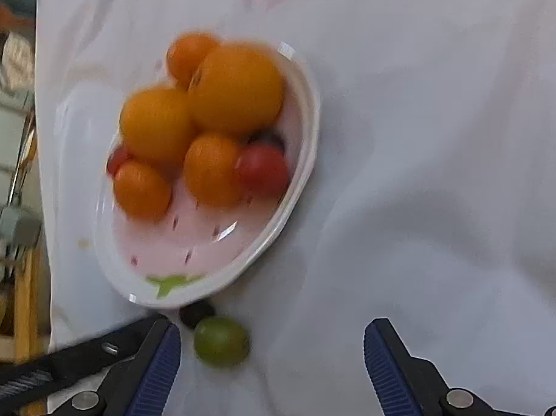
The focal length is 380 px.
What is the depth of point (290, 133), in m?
0.22
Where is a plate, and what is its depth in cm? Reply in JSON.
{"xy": [173, 262], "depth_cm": 24.6}
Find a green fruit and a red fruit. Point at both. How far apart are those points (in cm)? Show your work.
Green fruit: at (220, 338), depth ≈ 19.3 cm
Red fruit: at (261, 166), depth ≈ 19.3 cm
Difference in the image plane ≈ 9.4 cm
Depth difference = 19.3 - 19.3 = 0.0 cm
Total distance = √(difference in the image plane² + depth difference²) = √(9.4² + 0.0²) = 9.4 cm
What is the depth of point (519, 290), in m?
0.13
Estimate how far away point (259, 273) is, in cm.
20.3
